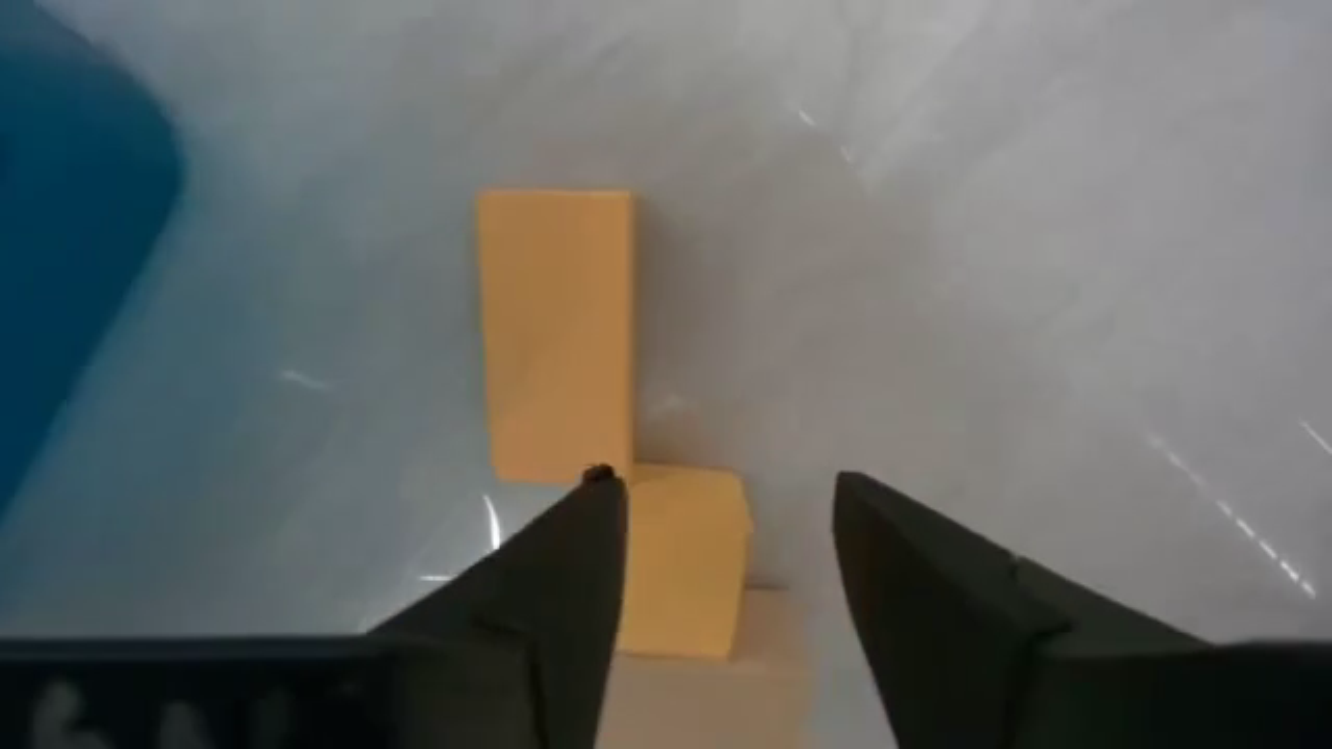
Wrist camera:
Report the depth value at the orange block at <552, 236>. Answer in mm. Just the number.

133

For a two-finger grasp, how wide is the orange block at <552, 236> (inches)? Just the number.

1.2

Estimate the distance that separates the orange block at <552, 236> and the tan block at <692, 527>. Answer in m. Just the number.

0.068

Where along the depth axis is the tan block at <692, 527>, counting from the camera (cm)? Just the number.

14.7

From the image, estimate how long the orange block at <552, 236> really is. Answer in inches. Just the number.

2.4

